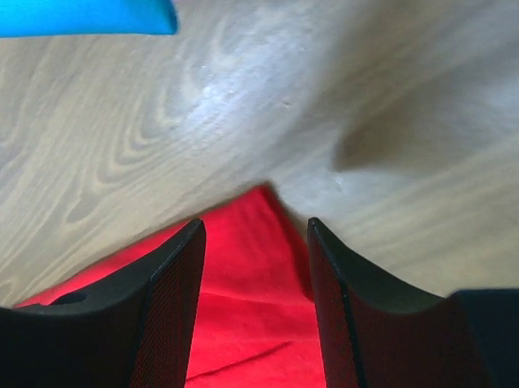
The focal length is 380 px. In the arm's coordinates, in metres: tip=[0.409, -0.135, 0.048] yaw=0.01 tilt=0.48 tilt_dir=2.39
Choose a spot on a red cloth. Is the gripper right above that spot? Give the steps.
Red cloth: at (254, 354)
Spot straight below the gripper: (281, 183)
Error right in the picture ≈ -0.016 m
Error up in the picture ≈ -0.140 m
Picture right, in the arm's axes = (cos(yaw), sin(yaw)) = (cos(0.01), sin(0.01)) = (1.000, 0.010)
Picture up, in the arm's axes = (-sin(yaw), cos(yaw)) = (-0.010, 1.000)
Move = error right × picture right + error up × picture up = -0.016 × (1.000, 0.010) + (-0.140) × (-0.010, 1.000) = (-0.015, -0.140) m
New position = tip + move = (0.409, -0.135) + (-0.015, -0.140) = (0.394, -0.275) m
Length of the move = √((-0.015)² + (-0.140)²) = 0.141 m
Lined up (within 0.02 m)? 0.141 ≥ 0.02, so no
